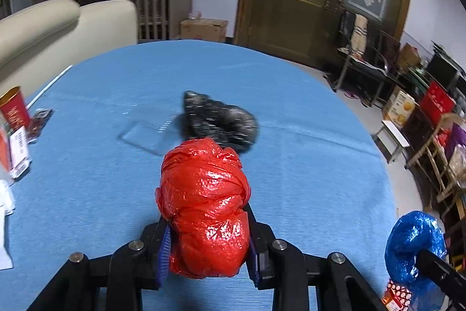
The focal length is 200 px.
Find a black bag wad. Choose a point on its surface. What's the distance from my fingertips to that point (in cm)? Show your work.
Where the fingertips would meet: pixel (203, 208), depth: about 13.1 cm
Black bag wad: pixel (218, 122), depth: about 25.8 cm
Forward = object depth - fingertip depth = 25.8 - 13.1 = 12.7 cm
Right of the fingertips: about 1.9 cm
Down from the fingertips: about -7.9 cm
Distance = sqrt(forward^2 + right^2 + down^2) = sqrt(12.7^2 + 1.9^2 + (-7.9)^2) = 15.1 cm
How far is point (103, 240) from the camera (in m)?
0.183
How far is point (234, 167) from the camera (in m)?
0.103
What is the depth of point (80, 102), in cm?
35.0
